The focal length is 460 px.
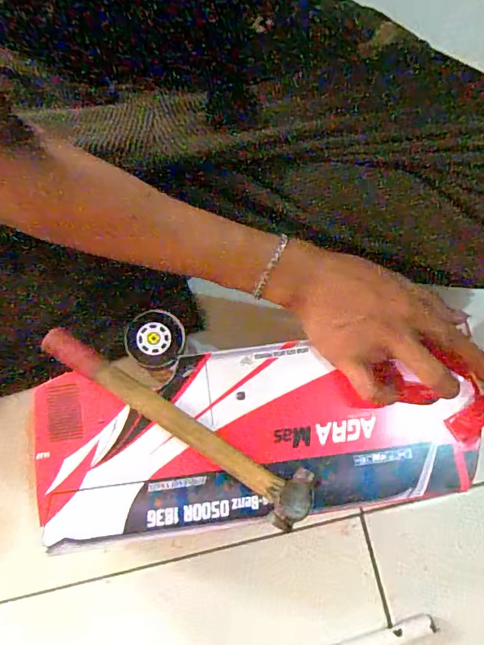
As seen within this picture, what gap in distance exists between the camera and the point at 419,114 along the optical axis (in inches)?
16.29

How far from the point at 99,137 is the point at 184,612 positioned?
45.4 cm

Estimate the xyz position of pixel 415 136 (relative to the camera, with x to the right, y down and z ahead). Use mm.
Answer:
(156, -166, 415)

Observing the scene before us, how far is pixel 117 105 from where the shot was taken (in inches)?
15.47

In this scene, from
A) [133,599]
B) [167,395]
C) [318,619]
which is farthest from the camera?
[133,599]

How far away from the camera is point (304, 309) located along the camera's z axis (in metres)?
0.381

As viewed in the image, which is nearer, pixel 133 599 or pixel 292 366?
pixel 292 366

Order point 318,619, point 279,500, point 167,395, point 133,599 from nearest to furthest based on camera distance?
1. point 279,500
2. point 167,395
3. point 318,619
4. point 133,599

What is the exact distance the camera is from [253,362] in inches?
14.86

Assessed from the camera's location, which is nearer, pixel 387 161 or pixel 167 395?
pixel 167 395

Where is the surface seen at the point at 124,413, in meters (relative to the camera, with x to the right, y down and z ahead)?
(-0.093, 0.073, 0.363)

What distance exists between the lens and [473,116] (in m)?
0.395

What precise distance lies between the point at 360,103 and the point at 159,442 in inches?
13.72

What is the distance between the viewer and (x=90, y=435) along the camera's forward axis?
359 mm

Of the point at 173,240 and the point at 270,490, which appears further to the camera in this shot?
the point at 173,240

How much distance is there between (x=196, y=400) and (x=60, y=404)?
0.108 meters

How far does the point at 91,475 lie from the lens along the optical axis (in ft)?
1.145

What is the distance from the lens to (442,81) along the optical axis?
40.5cm

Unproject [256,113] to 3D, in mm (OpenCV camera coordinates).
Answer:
(13, -192, 433)

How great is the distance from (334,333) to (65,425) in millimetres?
226

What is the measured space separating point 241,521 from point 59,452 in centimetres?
15.0

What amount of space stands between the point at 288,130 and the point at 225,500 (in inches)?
13.09

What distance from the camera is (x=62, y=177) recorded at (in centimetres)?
36.8
